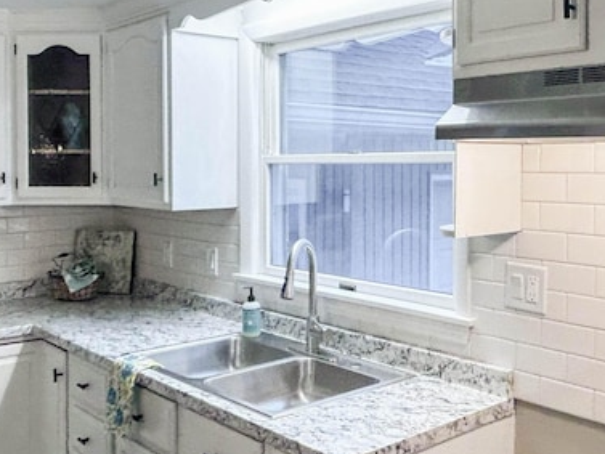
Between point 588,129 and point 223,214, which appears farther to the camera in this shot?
point 223,214

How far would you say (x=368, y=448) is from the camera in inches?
70.3

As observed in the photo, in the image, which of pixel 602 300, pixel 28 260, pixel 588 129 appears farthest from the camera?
pixel 28 260

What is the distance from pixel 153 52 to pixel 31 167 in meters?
0.82

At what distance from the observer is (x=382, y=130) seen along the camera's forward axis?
272 centimetres

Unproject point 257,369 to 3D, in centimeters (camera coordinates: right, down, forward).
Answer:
(-14, 46, 255)

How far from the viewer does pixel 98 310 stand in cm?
346

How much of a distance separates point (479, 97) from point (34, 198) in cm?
234

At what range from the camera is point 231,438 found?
2.09 m

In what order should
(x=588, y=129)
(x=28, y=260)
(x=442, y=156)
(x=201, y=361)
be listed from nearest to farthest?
(x=588, y=129)
(x=442, y=156)
(x=201, y=361)
(x=28, y=260)

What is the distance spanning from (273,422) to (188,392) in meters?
0.37

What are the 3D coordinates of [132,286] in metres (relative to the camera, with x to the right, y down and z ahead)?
(-0.82, 0.29, 3.89)

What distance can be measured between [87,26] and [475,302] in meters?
2.17

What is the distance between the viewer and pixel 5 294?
375 cm

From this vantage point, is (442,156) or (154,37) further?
(154,37)

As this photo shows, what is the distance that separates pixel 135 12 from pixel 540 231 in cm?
196

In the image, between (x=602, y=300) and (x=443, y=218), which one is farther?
(x=443, y=218)

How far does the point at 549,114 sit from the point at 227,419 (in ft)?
3.66

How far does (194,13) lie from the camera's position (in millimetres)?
2962

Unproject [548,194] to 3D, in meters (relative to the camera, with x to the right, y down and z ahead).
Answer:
(0.65, -0.09, 2.11)

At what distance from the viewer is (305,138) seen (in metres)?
3.07

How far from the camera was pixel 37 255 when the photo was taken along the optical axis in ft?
12.7

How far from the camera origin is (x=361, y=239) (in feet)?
9.26
